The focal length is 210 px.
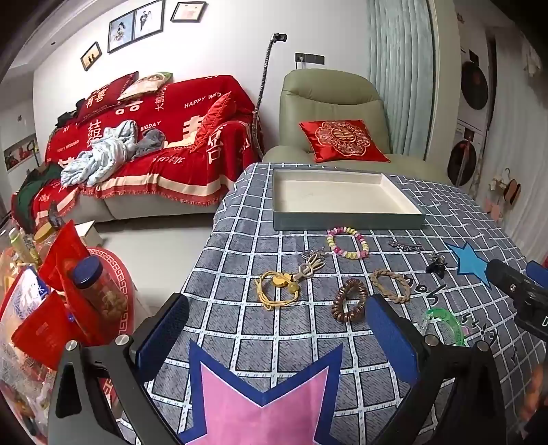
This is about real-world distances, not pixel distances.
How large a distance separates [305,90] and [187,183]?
3.124 feet

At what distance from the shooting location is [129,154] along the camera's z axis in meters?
1.065

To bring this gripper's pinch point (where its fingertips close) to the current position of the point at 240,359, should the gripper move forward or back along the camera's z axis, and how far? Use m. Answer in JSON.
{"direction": "forward", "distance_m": 0.045}

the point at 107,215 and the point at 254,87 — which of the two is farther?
the point at 254,87

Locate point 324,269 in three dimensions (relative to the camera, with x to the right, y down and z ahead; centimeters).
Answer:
(6.3, 4.7, 27.1)

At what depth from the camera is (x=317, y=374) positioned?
16.1 cm

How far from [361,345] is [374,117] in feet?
4.878

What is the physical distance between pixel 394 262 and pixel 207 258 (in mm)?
270

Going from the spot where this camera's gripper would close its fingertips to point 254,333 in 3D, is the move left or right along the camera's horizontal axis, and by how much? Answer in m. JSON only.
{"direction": "left", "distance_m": 0.022}

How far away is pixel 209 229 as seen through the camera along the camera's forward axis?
1.280 metres

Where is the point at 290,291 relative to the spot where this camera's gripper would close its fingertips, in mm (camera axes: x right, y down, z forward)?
(16, 32, 111)

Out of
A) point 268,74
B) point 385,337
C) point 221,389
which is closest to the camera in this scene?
point 385,337

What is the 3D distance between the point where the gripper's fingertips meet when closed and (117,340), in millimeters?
96

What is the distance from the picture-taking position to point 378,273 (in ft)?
0.840

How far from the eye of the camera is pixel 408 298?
21.8cm

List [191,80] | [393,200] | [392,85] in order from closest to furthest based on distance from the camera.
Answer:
[393,200] → [392,85] → [191,80]

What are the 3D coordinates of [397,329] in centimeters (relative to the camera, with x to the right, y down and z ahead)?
(5.1, 4.0, 7.2)

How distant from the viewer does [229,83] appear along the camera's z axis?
4.189ft

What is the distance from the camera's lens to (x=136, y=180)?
955 millimetres

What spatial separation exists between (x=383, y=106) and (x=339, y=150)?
0.766 meters

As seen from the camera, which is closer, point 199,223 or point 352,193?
point 352,193

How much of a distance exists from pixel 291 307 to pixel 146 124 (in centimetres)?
175.8

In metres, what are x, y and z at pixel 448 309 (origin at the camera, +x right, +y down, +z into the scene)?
(0.228, 0.101, 0.199)

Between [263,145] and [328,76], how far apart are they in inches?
32.59

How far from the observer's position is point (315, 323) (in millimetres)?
207

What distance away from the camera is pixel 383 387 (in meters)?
0.141

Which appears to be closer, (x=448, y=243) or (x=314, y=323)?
(x=314, y=323)
